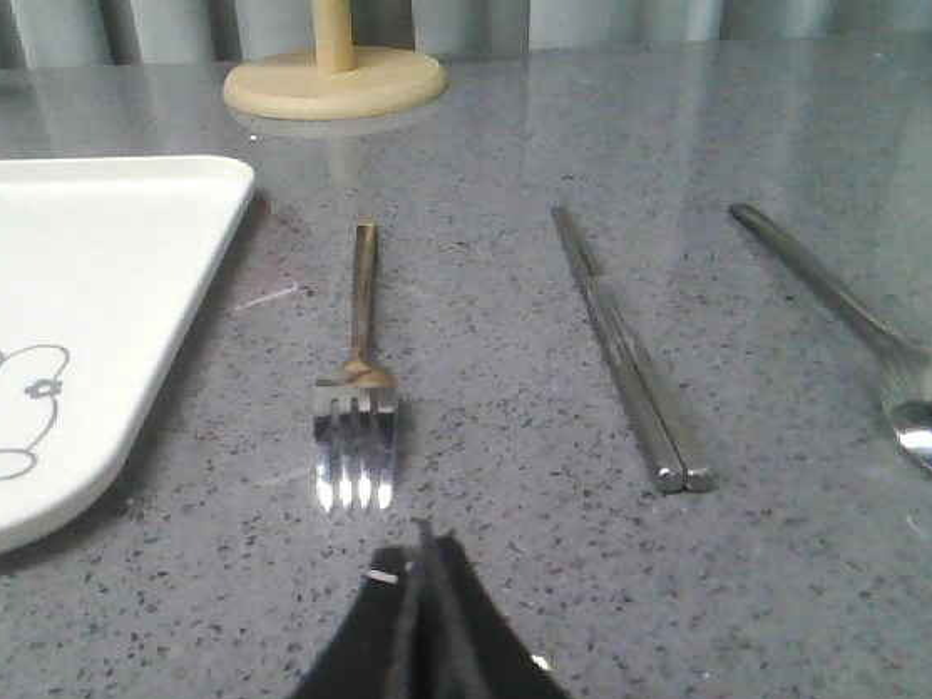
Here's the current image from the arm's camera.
| the spoon near column 855, row 326 offset from the jaw tips along pointing direction | 16.6 centimeters |
| tool tip to the fork near column 358, row 358 | 15.4 centimeters |
| lateral gap from the gripper to the spoon near column 855, row 326 | right by 14.4 centimeters |
